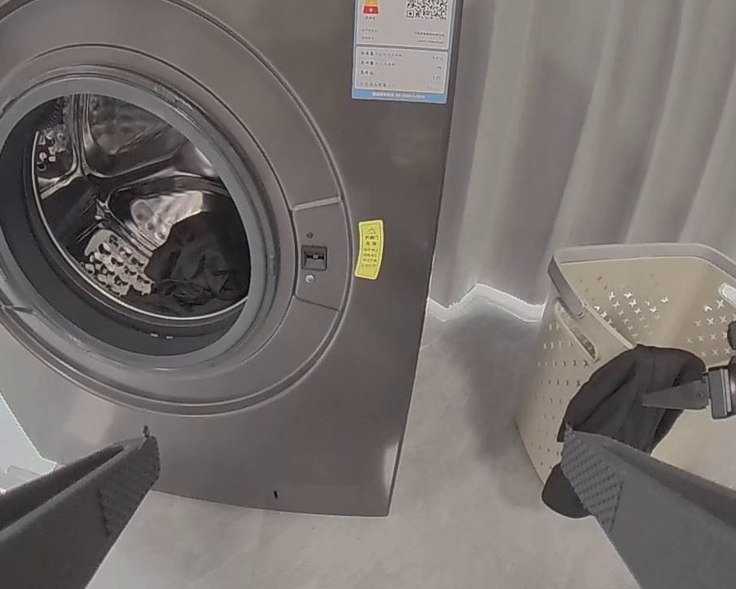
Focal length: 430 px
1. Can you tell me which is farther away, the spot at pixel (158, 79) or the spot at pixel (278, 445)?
the spot at pixel (278, 445)
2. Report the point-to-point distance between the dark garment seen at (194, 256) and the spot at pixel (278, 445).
0.262 m
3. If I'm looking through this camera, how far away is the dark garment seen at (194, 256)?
0.533 m
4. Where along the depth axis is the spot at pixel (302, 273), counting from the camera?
0.370 m
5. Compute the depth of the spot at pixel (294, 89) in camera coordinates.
0.272 m
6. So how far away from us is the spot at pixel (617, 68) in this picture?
0.732 m
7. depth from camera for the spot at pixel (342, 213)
0.331 m
